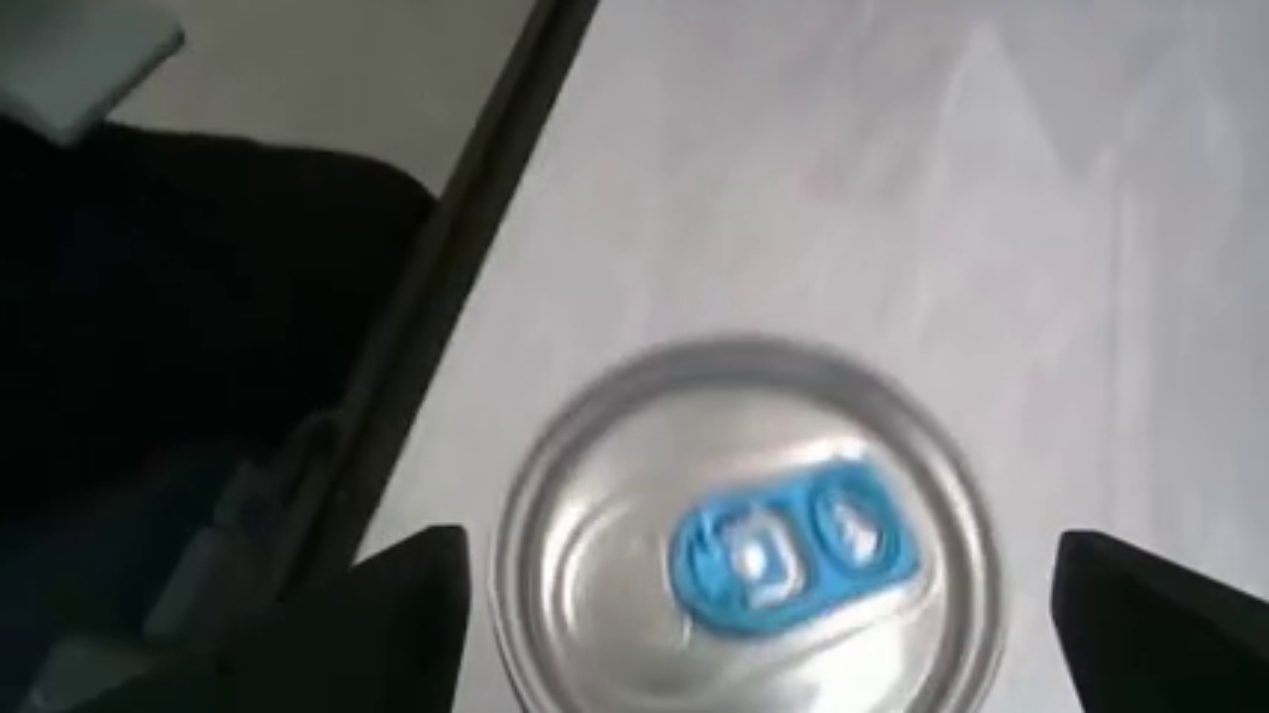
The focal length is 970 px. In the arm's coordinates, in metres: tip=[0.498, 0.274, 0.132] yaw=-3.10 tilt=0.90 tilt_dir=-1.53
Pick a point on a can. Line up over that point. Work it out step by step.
Can: at (747, 604)
Going straight down, the gripper lands at: (768, 571)
Error right in the picture ≈ -0.003 m
Error up in the picture ≈ -0.009 m
Picture right, in the arm's axes = (cos(yaw), sin(yaw)) = (cos(-3.10), sin(-3.10)) = (-0.999, -0.042)
Picture up, in the arm's axes = (-sin(yaw), cos(yaw)) = (0.042, -0.999)
Move = error right × picture right + error up × picture up = -0.003 × (-0.999, -0.042) + (-0.009) × (0.042, -0.999) = (0.003, 0.009) m
New position = tip + move = (0.498, 0.274) + (0.003, 0.009) = (0.501, 0.283) m
Length of the move = √(0.003² + 0.009²) = 0.009 m
Lined up already (within 0.02 m)? 0.009 < 0.02, so yes
